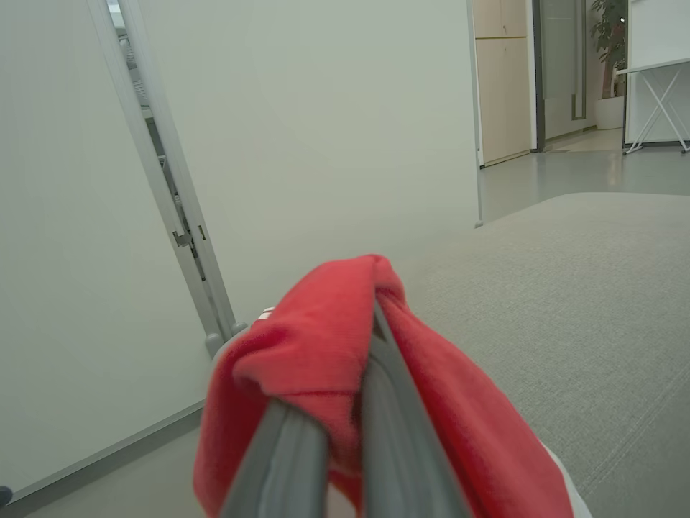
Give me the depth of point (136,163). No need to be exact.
703 mm
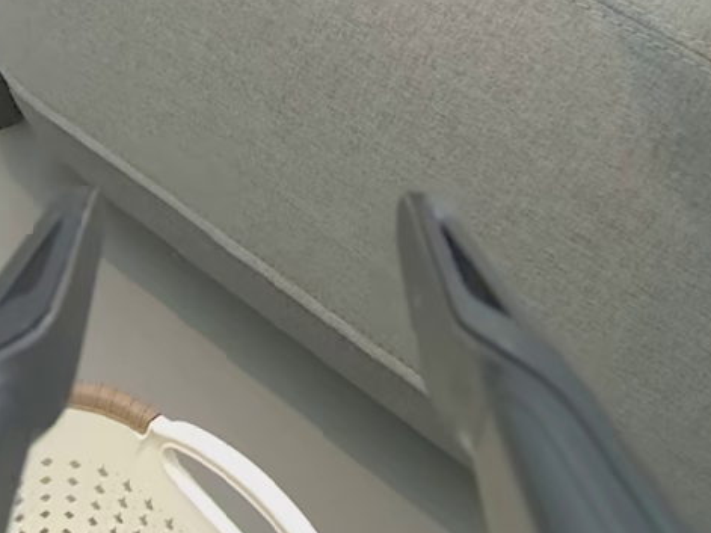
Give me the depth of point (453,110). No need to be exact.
317 mm
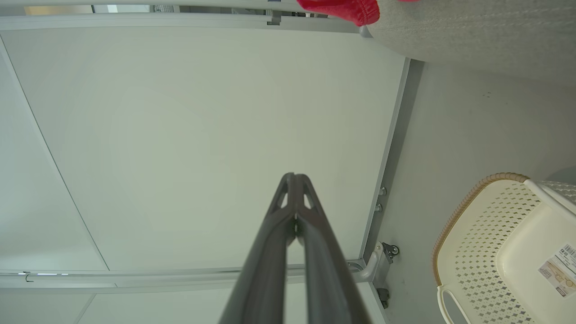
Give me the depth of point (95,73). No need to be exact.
620 mm
